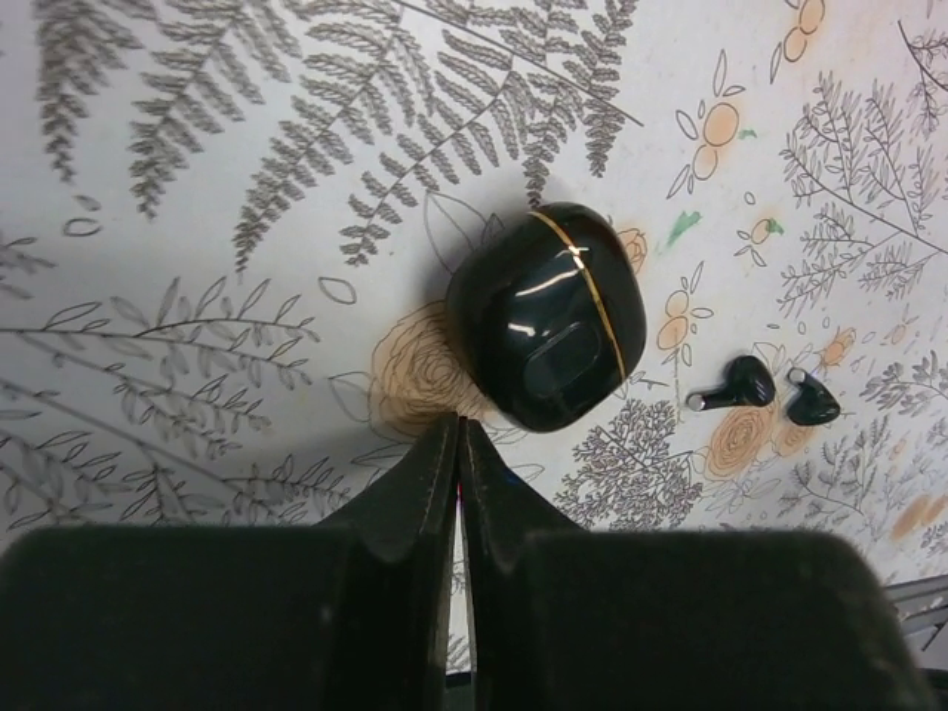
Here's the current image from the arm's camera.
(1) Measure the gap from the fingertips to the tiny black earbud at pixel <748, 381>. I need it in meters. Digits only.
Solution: 0.112
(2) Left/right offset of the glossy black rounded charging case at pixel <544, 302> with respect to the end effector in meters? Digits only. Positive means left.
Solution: -0.018
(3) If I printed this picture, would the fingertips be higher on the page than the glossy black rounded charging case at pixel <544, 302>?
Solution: no
